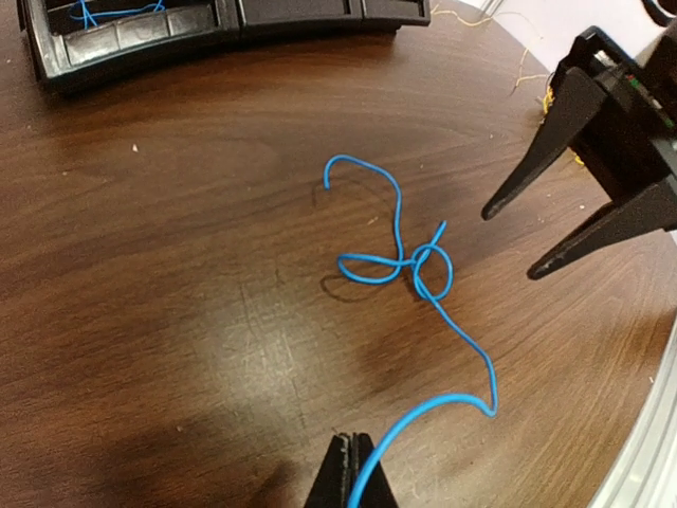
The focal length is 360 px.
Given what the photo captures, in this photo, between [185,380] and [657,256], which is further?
[657,256]

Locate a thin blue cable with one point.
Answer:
(423, 266)

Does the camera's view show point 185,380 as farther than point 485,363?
No

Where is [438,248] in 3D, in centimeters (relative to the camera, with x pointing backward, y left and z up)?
(-18.5, -4.8, 0.9)

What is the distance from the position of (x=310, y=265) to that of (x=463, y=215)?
0.112 meters

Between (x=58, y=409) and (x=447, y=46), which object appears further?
(x=447, y=46)

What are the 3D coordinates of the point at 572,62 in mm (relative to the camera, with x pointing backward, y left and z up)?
(-127, -107, 96)

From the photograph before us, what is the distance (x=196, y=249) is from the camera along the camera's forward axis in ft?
0.463

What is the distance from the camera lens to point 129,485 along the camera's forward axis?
0.295 feet

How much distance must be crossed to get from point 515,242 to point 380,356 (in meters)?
0.138

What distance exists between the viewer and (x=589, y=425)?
177 mm

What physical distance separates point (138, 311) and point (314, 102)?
0.169 metres

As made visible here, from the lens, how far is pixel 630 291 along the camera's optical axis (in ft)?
0.915

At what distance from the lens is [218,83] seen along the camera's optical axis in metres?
0.195

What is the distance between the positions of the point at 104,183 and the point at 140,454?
0.118 metres

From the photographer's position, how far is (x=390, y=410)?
0.140 meters

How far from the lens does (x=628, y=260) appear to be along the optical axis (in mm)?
306

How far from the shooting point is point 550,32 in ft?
1.906
